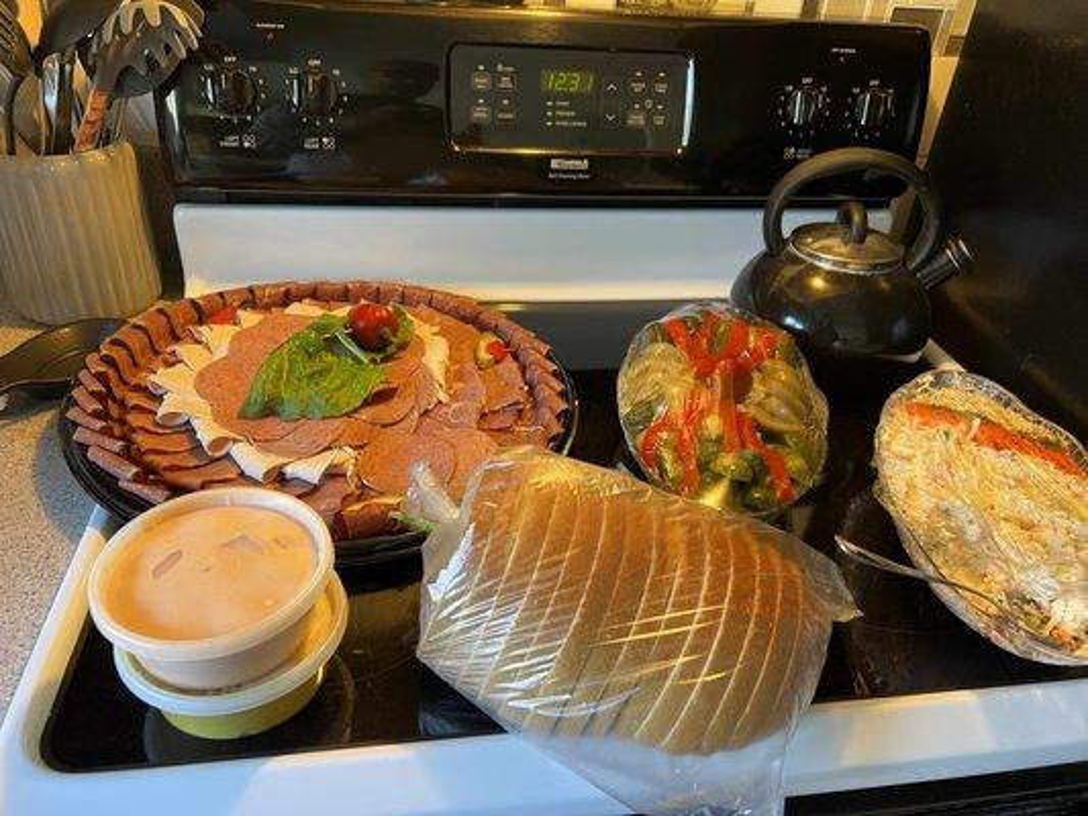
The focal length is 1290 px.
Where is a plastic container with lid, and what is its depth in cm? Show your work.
Pixel: (229, 645)
Edges: (113, 643), (333, 553)
Span in pixels = sqrt((333 - 113)^2 + (643 - 553)^2) = 238 px
Actual span: about 11.5 cm
Depth = focal length * actual span / span in pixels = 1290 * 11.5 / 238 = 62.3 cm
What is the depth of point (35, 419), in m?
0.876
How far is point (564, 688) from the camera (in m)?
0.630
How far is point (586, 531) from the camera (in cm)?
66.3
